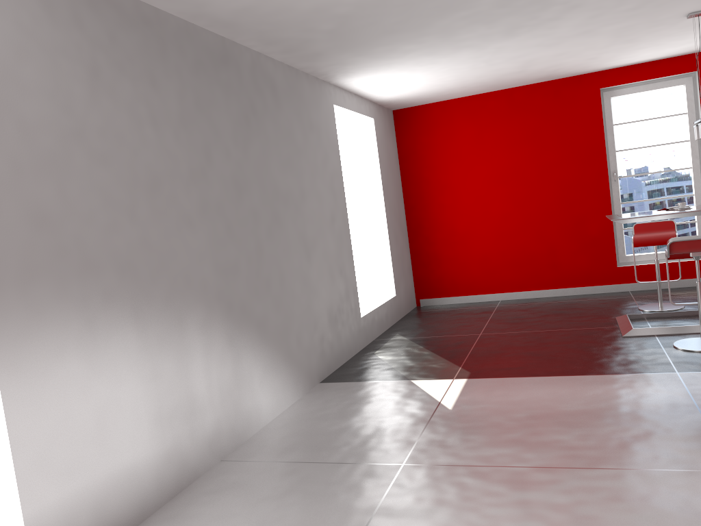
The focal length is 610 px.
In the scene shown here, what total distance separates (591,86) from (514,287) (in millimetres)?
2553

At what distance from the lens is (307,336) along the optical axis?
482 cm

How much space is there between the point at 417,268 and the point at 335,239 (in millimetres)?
2681

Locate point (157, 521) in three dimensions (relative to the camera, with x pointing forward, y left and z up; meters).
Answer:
(2.88, 0.92, -1.23)

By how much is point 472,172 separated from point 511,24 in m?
3.12

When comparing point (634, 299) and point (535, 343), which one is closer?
point (535, 343)

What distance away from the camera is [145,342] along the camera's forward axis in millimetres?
3032

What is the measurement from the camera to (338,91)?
6043 millimetres

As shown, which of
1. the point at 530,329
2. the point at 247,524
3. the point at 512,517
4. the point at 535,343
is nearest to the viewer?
the point at 512,517

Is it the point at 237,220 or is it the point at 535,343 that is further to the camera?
the point at 535,343

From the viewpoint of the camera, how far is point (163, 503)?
304cm

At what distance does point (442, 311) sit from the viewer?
7453 millimetres

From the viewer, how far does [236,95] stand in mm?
4125

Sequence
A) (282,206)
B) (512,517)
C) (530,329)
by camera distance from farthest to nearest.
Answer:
(530,329), (282,206), (512,517)

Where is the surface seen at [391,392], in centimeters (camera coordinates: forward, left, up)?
(445, -30, -95)

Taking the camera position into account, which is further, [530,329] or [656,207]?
[656,207]

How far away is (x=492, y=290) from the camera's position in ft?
25.4

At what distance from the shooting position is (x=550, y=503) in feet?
8.45

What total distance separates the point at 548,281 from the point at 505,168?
4.89 feet

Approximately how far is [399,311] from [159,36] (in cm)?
466

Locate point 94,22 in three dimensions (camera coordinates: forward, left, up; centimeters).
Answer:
(291, 123, 115)

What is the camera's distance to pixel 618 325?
5558mm

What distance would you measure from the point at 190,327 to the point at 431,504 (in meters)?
1.60
